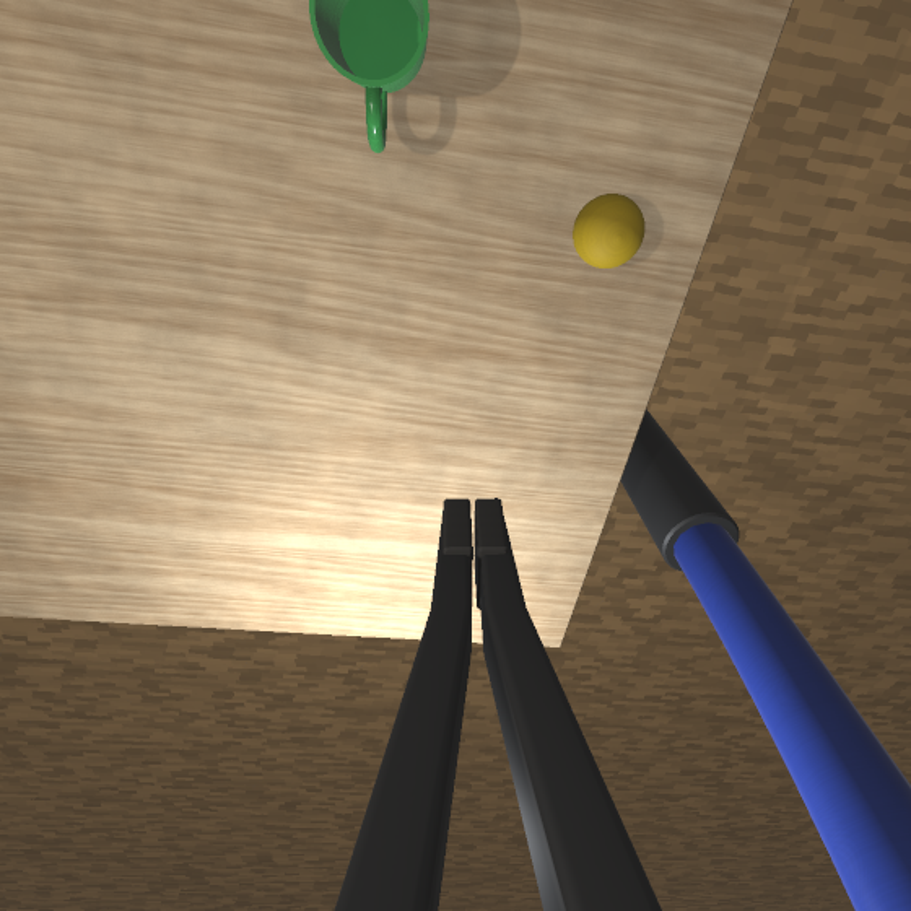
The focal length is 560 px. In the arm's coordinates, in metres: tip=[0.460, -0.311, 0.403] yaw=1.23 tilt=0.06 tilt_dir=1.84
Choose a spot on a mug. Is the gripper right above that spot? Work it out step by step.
Mug: at (373, 49)
Spot straight below the gripper: (431, 221)
Error right in the image ≈ -0.038 m
Error up in the image ≈ 0.117 m
Image right, in the arm's axes = (cos(yaw), sin(yaw)) = (cos(1.23), sin(1.23)) = (0.334, 0.942)
Image up, in the arm's axes = (-sin(yaw), cos(yaw)) = (-0.942, 0.334)
Move = error right × image right + error up × image up = -0.038 × (0.334, 0.942) + 0.117 × (-0.942, 0.334) = (-0.123, 0.003) m
New position = tip + move = (0.460, -0.311) + (-0.123, 0.003) = (0.337, -0.308) m
Distance to move = √((-0.123)² + 0.003²) = 0.123 m
Lined up (within 0.02 m)? 0.123 ≥ 0.02, so no
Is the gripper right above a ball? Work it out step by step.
Ball: at (609, 231)
Spot straight below the gripper: (431, 221)
Error right in the image ≈ 0.135 m
Error up in the image ≈ -0.001 m
Image right, in the arm's axes = (cos(yaw), sin(yaw)) = (cos(1.23), sin(1.23)) = (0.334, 0.942)
Image up, in the arm's axes = (-sin(yaw), cos(yaw)) = (-0.942, 0.334)
Move = error right × image right + error up × image up = 0.135 × (0.334, 0.942) + (-0.001) × (-0.942, 0.334) = (0.046, 0.127) m
New position = tip + move = (0.460, -0.311) + (0.046, 0.127) = (0.506, -0.184) m
Distance to move = √(0.046² + 0.127²) = 0.135 m
Lined up (within 0.02 m)? 0.135 ≥ 0.02, so no
